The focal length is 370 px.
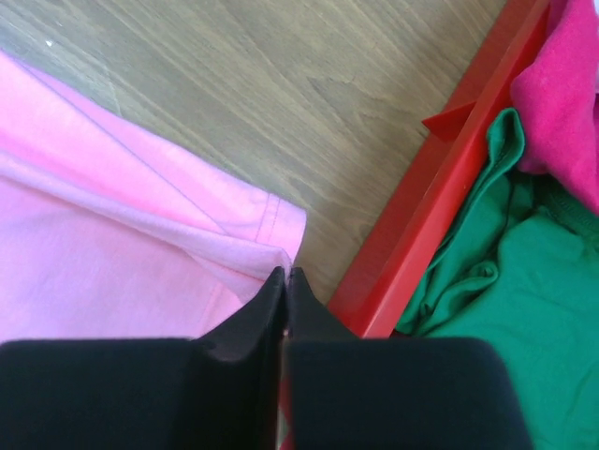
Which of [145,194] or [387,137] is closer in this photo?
[145,194]

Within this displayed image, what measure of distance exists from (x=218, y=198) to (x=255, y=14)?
0.112 meters

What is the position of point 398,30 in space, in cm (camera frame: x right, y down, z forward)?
(6.6, -13.4, 24.9)

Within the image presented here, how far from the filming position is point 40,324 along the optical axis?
18.2cm

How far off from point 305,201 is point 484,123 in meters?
0.107

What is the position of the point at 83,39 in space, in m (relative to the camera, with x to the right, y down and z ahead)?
(-0.111, -0.095, 0.185)

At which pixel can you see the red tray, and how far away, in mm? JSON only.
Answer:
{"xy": [421, 226], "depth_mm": 171}

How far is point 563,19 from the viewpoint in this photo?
154 mm

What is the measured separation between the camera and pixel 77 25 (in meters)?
0.184

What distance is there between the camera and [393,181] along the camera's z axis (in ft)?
0.829

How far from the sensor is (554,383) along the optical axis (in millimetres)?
223

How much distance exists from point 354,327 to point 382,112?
14.9 centimetres

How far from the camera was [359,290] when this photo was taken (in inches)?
8.24

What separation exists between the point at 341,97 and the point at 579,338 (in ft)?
0.677

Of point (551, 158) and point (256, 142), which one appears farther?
point (256, 142)

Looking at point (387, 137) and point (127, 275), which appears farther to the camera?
point (387, 137)

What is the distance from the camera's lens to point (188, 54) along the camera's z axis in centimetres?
20.3

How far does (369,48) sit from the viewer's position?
24.2cm
